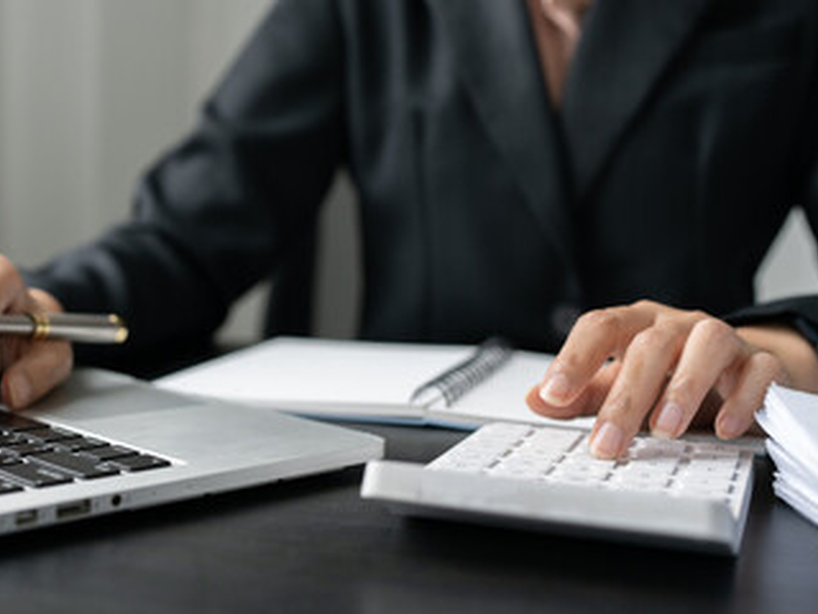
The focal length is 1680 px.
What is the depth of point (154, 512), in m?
0.758
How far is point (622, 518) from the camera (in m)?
0.697
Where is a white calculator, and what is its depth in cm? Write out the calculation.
Location: (578, 484)
Edges: (364, 479), (747, 495)
Apparent size = √((747 - 364)² + (495 - 479)²) = 383 px
True size ≈ 16.4 cm
Depth = focal length · true size / apparent size = 1680 · 16.4 / 383 = 71.9 cm
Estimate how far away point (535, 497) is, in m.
0.706
